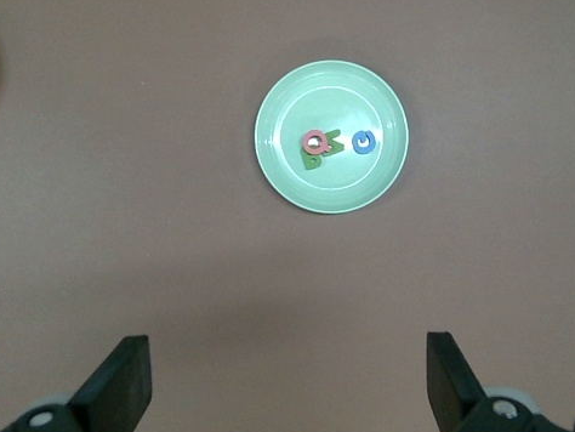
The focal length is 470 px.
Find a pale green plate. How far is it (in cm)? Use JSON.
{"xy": [325, 96], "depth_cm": 62.4}
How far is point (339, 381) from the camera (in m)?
0.615
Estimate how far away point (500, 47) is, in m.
0.628
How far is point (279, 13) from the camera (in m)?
0.634
